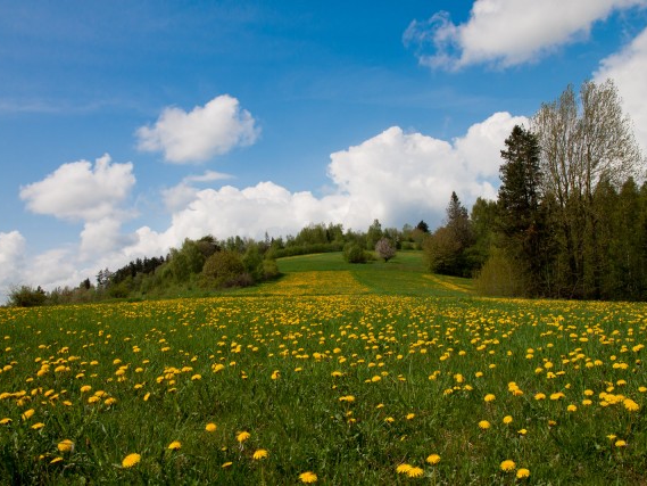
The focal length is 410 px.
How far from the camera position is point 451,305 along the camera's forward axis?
15.0 metres

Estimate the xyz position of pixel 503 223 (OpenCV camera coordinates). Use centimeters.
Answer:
(1316, -140, 2953)

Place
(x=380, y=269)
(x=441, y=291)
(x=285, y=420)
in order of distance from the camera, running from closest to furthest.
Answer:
(x=285, y=420)
(x=441, y=291)
(x=380, y=269)

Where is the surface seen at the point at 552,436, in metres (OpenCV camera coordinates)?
(1.78, 1.50, 3.12)

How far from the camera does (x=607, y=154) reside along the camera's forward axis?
25391 millimetres

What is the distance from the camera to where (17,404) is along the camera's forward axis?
12.6ft

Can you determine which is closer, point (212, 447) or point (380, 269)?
point (212, 447)

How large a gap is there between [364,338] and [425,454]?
4.00 m

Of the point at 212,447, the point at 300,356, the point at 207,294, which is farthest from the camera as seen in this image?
the point at 207,294

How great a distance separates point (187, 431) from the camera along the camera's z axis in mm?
3366

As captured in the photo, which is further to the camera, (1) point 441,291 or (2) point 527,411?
(1) point 441,291

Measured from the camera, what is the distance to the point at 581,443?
3.00 metres

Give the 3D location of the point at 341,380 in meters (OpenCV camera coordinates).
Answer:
(0.21, 1.59, 4.69)

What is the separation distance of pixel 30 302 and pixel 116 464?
109ft

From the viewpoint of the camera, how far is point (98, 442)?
3.21m

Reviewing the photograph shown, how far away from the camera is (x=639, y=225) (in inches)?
1075

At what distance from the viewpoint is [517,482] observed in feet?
8.45

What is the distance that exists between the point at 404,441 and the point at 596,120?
29.8 meters

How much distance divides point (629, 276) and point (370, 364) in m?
31.0

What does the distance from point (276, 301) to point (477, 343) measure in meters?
13.9

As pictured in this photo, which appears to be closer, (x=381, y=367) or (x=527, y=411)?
(x=527, y=411)

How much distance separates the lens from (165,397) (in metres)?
4.19

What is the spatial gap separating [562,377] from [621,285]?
94.2ft
